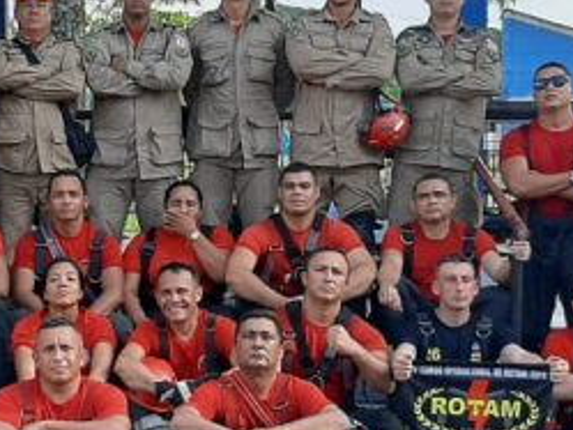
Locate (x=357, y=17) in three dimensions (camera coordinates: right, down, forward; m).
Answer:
(0.31, -0.86, 6.84)

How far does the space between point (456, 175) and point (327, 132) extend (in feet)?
1.95

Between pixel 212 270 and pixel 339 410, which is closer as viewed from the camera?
pixel 339 410

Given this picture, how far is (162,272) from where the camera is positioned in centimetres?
594

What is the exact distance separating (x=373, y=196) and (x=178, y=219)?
3.33 feet

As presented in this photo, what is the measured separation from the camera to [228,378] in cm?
535

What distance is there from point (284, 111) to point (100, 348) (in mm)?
1861

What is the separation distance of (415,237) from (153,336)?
4.48ft

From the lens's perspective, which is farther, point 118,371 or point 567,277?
point 567,277

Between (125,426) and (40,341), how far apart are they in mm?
401

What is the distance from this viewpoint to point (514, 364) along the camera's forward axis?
227 inches

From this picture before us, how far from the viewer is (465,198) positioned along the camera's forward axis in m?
6.91

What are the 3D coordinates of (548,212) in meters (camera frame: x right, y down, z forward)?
(1.10, -0.01, 6.66)

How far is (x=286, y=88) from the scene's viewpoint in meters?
7.04

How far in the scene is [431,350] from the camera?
599 cm

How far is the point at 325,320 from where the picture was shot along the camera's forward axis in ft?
19.2

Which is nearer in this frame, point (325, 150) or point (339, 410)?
point (339, 410)

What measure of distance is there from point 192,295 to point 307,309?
1.46 feet

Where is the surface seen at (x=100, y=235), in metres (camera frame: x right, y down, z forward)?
(-0.78, 0.09, 6.49)

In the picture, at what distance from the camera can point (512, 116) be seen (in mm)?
7336

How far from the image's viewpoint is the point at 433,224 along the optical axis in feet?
21.4
